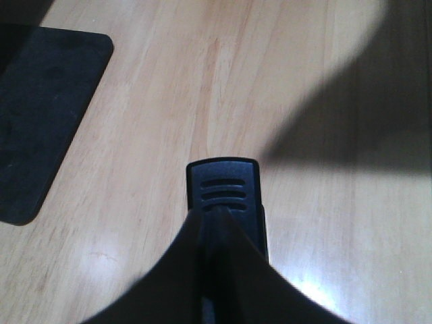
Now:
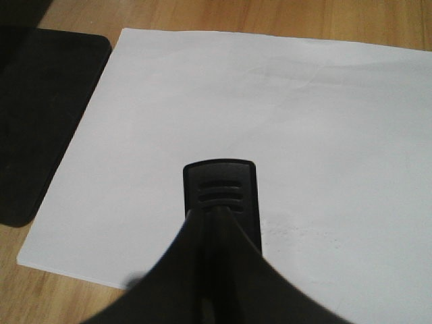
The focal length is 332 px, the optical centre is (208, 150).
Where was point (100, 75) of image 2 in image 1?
[102, 74]
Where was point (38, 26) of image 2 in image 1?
[40, 25]
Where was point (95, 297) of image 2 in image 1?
[97, 295]
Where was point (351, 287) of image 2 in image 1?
[354, 286]
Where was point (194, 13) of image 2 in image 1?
[196, 12]
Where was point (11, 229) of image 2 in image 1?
[14, 228]
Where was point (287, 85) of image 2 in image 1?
[290, 83]
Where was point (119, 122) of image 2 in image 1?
[121, 121]
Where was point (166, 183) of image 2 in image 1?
[168, 181]
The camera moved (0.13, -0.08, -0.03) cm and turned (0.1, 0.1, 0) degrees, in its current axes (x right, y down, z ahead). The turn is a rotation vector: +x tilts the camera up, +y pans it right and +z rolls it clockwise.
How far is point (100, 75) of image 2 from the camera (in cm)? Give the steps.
Match in image 1: (102, 74)
Lens distortion: small
With the camera's turn undone = (102, 74) rotated by (-0.1, -0.1, 0) degrees = (101, 75)
Parallax in x = 101 − 100 = 1 px, too small to triangulate
Estimated depth ≈ 30.1 cm
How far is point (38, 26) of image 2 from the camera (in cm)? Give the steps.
Match in image 1: (40, 25)
Lens distortion: small
With the camera's turn undone = (40, 25) rotated by (-0.1, -0.1, 0) degrees = (39, 26)
Parallax in x = 39 − 38 = 1 px, too small to triangulate
Estimated depth ≈ 34.0 cm
